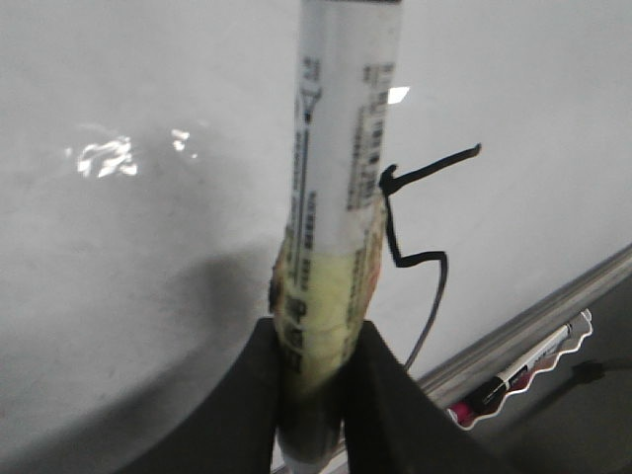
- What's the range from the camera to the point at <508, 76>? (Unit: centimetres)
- 19.5 cm
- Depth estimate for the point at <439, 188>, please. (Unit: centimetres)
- 18.6 cm
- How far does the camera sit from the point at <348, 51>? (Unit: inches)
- 2.5 in
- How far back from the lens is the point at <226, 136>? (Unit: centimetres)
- 13.0 cm
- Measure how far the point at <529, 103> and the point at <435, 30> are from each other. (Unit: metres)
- 0.067 m
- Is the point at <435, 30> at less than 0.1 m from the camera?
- no
